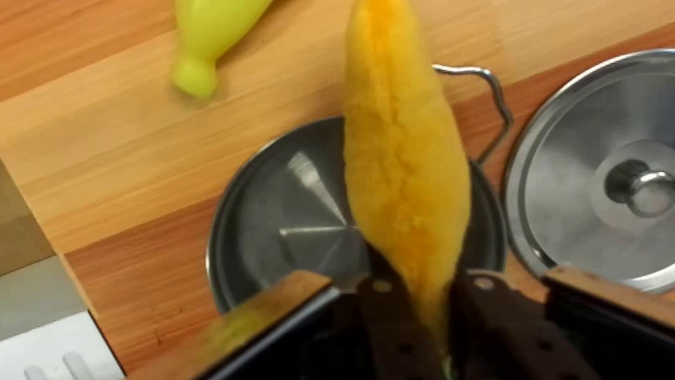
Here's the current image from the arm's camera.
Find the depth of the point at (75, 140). The range from the camera to the point at (75, 140) is 19.8cm.
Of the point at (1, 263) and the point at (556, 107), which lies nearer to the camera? Looking at the point at (1, 263) and the point at (556, 107), the camera sits closer to the point at (556, 107).
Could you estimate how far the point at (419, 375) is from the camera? Looking through the camera, the point at (419, 375) is about 9.0cm away.
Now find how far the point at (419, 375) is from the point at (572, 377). The point at (419, 375) lies at a distance from the point at (572, 377) of about 2.5cm.
